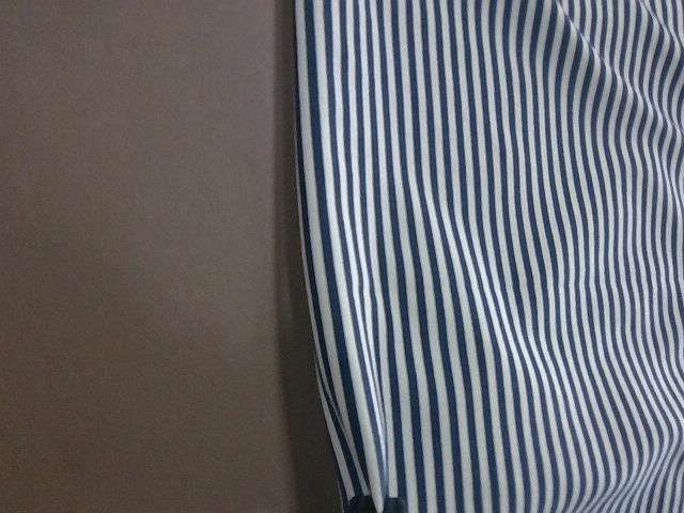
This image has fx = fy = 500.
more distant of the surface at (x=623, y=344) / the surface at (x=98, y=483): surface at (x=623, y=344)
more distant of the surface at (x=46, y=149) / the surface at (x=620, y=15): surface at (x=620, y=15)
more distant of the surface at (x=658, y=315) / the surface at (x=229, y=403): surface at (x=658, y=315)
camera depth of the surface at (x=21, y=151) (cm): 13.8
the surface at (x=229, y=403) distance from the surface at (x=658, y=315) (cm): 23.5
